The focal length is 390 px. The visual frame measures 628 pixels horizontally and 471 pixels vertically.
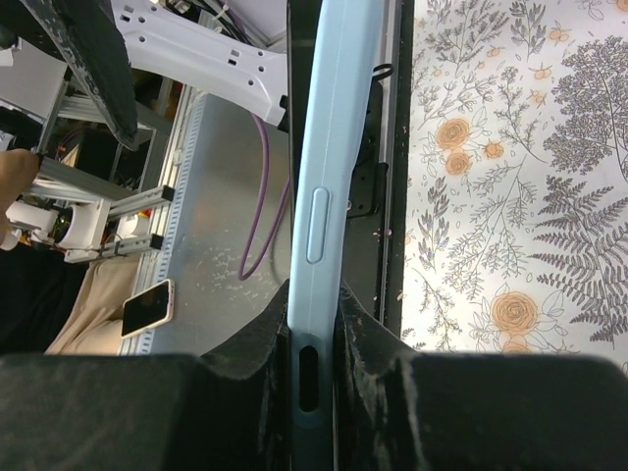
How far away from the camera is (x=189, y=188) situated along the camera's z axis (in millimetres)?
780

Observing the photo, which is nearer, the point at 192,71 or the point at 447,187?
the point at 192,71

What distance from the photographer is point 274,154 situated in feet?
2.11

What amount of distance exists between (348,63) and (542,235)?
345mm

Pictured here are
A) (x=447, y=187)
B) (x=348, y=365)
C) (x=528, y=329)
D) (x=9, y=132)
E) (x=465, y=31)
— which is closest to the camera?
(x=348, y=365)

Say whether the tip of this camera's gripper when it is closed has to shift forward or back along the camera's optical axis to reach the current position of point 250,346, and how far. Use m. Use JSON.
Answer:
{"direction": "back", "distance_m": 0.067}

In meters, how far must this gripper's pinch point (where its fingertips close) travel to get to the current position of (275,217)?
0.45

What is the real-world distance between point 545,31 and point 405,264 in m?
0.30

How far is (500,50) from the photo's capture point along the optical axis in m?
0.44

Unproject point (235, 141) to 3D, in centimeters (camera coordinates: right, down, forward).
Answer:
(-15.5, -18.5, 72.7)

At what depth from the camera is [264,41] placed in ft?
2.46

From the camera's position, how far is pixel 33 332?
91.0 cm

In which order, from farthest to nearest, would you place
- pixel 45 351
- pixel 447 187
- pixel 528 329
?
pixel 45 351 → pixel 447 187 → pixel 528 329

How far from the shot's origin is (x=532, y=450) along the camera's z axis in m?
0.03

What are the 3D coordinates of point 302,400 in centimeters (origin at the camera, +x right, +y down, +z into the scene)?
(-0.4, 4.1, 9.7)

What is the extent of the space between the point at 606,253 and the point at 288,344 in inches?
13.51

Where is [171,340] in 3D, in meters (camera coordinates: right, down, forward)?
(-0.256, 0.177, 0.668)

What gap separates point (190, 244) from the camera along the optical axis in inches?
28.20

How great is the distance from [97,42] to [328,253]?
0.386 ft

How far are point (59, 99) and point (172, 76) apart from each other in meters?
1.95

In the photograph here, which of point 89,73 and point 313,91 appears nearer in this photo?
point 313,91

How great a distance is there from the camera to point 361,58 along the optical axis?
0.08 meters

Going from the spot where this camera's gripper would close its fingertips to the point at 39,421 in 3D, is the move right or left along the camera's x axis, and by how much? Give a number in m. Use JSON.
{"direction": "left", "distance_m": 0.021}

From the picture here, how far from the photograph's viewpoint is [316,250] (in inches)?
3.56

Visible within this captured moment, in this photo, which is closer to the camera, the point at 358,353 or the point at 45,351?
the point at 358,353

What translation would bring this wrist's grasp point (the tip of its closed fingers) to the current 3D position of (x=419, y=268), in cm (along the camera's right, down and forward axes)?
(11.4, 1.2, 27.6)

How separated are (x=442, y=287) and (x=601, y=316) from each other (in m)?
0.14
